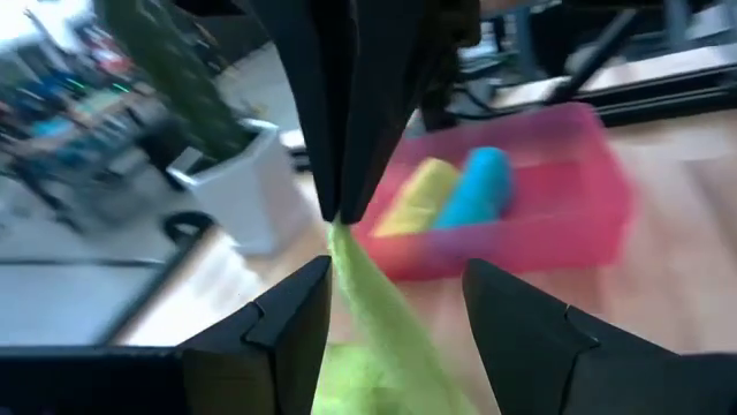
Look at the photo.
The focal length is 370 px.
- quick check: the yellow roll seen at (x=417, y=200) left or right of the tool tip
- right
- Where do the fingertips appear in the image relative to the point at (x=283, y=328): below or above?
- above
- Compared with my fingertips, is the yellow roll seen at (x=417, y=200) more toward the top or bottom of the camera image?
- top
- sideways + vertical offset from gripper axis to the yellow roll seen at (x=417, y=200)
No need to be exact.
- 4 cm right / 7 cm down
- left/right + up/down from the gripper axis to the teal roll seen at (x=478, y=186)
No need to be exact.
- 10 cm right / 5 cm down
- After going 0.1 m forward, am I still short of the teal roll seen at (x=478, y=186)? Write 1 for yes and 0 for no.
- 1
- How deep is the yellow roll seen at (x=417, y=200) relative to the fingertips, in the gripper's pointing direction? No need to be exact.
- approx. 29 cm
